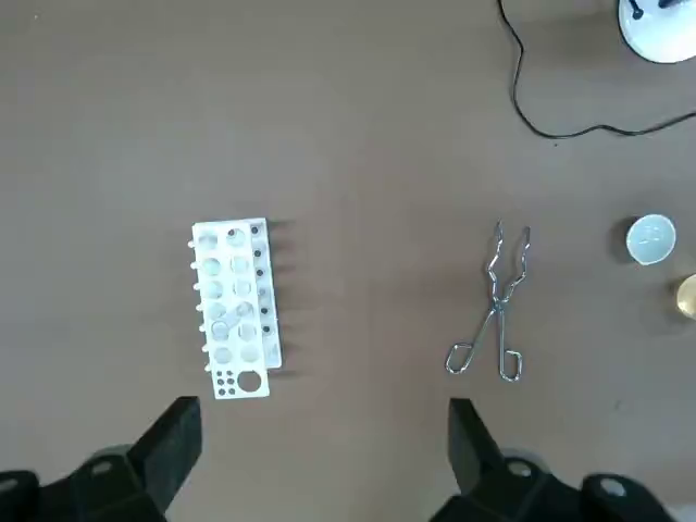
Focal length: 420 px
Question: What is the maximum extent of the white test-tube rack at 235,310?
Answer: 22.3 centimeters.

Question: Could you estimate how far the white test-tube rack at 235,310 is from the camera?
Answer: 51.8 centimeters.

